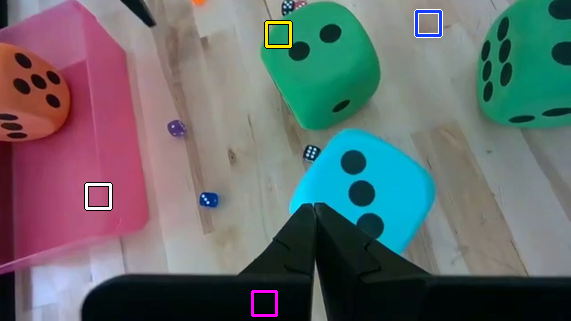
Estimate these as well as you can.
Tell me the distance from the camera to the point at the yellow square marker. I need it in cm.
22.7
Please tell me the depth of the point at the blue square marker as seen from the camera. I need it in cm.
28.7
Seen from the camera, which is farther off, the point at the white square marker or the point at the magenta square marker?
point at the white square marker
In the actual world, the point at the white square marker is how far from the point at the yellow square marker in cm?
26.2
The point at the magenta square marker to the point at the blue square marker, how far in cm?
32.9
